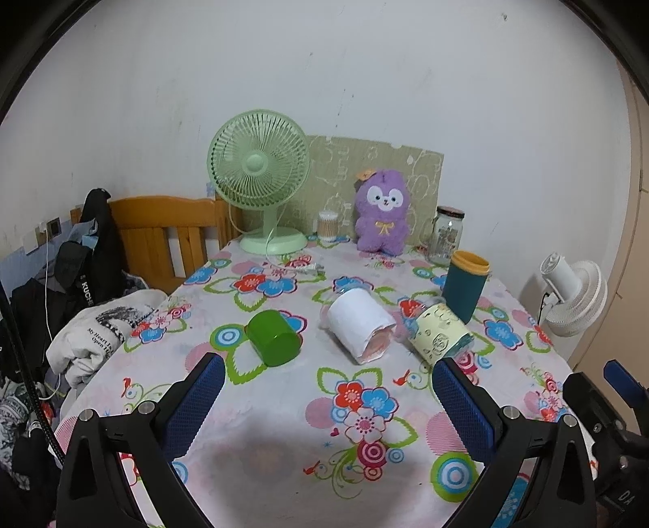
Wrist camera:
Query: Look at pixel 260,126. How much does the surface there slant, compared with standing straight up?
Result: about 12 degrees
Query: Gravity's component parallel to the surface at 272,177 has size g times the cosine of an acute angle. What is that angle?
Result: about 10 degrees
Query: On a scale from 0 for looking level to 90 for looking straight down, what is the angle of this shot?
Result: about 24 degrees
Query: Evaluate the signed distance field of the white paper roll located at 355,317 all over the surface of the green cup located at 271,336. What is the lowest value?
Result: about 40 millimetres
